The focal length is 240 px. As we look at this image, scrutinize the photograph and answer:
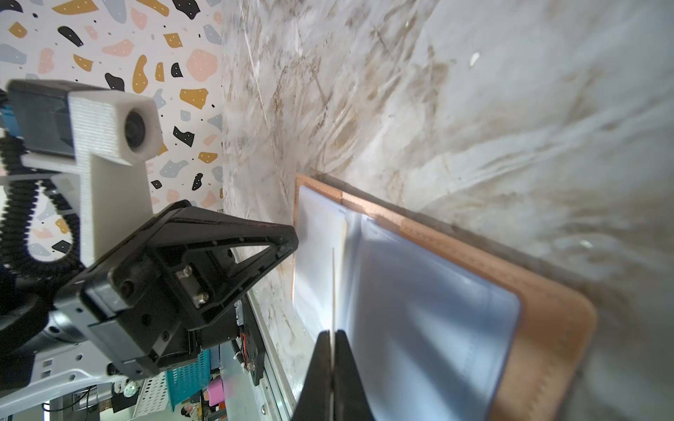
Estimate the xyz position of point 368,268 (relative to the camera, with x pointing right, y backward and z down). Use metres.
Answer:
(0.018, -0.117, 0.027)

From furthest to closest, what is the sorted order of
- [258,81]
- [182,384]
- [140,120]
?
[182,384] → [258,81] → [140,120]

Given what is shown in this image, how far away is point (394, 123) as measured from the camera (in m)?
0.106

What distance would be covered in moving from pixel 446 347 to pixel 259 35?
1.005ft

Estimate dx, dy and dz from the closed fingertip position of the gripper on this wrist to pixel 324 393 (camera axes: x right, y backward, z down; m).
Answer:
(-0.003, 0.030, -0.003)

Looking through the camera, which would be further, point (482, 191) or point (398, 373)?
point (398, 373)

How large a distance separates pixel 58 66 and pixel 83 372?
470 millimetres

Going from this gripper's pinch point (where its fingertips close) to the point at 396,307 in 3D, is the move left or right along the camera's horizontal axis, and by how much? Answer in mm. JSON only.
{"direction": "right", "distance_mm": 27}

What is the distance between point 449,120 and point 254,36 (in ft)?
0.911

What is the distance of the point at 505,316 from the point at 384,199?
0.202 feet

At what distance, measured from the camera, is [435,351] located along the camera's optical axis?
8.7cm

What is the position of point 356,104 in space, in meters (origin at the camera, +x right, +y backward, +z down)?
(0.013, -0.128, -0.053)

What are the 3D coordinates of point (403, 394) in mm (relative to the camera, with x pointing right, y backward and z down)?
(30, -100, 73)

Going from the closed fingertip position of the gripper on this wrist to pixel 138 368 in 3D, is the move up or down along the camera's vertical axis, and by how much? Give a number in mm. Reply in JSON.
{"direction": "down", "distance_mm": 29}

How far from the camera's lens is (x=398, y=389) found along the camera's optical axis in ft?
0.335

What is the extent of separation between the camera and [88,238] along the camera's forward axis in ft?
0.394

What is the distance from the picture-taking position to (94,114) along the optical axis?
0.344 ft

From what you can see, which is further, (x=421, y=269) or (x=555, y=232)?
(x=421, y=269)

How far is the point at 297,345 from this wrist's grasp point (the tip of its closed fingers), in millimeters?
141

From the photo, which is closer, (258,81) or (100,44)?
(258,81)

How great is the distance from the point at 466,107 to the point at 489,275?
2.04 inches

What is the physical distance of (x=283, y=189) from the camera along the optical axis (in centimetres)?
22.5

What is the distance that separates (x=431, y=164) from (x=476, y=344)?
0.059m

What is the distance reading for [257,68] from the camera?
0.270 meters

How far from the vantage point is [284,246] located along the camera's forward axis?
0.503 feet

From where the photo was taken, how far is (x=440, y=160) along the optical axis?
0.088m

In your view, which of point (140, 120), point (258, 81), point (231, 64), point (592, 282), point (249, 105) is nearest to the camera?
point (592, 282)
